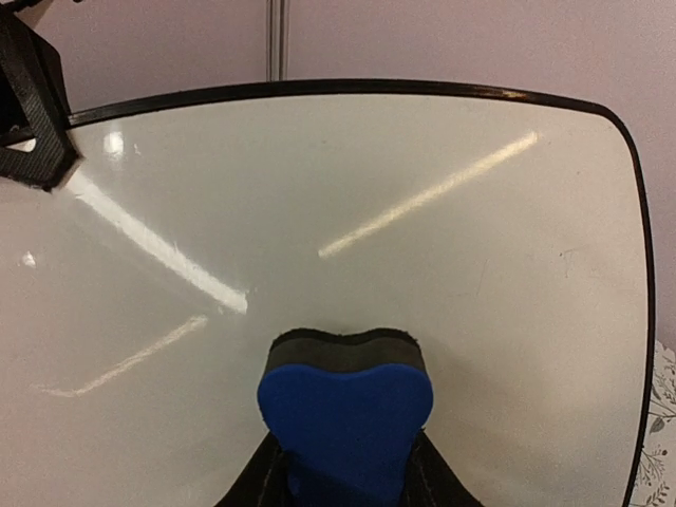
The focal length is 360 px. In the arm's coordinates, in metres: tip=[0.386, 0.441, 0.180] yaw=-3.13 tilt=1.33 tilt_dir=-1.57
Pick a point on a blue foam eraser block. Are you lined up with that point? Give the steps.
Blue foam eraser block: at (344, 413)
Spot straight below the gripper: (344, 435)
Offset right in the image ≈ -0.002 m
Offset up in the image ≈ -0.007 m (measured in the arm's xy plane; from this camera angle, the point appears above the landing spot)
Image right, in the arm's axes = (cos(yaw), sin(yaw)) = (cos(-3.13), sin(-3.13)) = (-1.000, -0.012)
Image up, in the arm's axes = (-sin(yaw), cos(yaw)) = (0.012, -1.000)
Move = offset right · image right + offset up · image up = -0.002 · (-1.000, -0.012) + (-0.007) · (0.012, -1.000) = (0.002, 0.007) m
New position = tip + move = (0.386, 0.441) + (0.002, 0.007) = (0.388, 0.448) m
Length of the move = √(0.002² + 0.007²) = 0.007 m
Lined up (within 0.02 m)? 0.007 < 0.02, so yes
